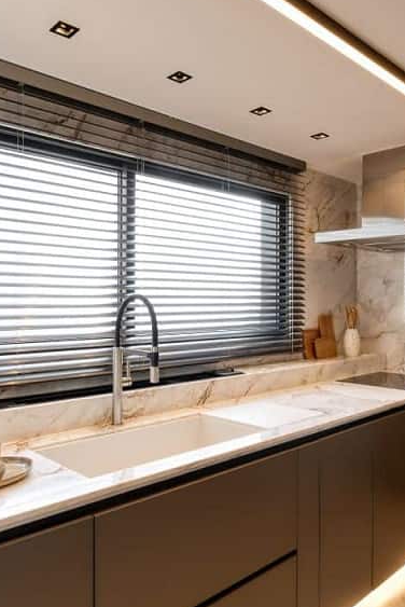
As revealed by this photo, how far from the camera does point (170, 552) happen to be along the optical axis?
1533 mm

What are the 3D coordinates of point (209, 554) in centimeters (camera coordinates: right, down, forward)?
(2, 75, 164)

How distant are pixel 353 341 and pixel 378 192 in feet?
3.31

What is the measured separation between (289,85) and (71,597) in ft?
6.38

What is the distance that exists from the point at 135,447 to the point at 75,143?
4.09 feet

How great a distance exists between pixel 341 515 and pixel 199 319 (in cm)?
112

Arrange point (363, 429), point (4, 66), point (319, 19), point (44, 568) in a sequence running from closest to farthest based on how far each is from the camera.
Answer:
1. point (44, 568)
2. point (319, 19)
3. point (4, 66)
4. point (363, 429)

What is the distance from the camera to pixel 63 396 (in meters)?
2.15

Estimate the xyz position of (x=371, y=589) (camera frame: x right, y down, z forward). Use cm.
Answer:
(74, 126, 243)

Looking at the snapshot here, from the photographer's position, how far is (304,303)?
11.5 ft

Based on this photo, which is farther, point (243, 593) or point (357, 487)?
point (357, 487)

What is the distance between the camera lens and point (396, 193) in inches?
121

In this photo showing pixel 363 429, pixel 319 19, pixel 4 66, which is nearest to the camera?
pixel 319 19

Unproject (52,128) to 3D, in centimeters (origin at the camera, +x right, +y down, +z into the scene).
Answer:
(-60, -69, 222)

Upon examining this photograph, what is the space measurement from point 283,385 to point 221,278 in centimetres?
68

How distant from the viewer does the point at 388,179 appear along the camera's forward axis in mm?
3110

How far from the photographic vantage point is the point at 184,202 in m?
2.79

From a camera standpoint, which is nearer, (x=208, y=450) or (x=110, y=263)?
(x=208, y=450)

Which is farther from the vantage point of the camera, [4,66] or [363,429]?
[363,429]

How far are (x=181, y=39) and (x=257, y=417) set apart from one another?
1.46 m

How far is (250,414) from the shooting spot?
2.39m

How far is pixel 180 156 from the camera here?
107 inches

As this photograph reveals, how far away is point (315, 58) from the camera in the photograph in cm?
201
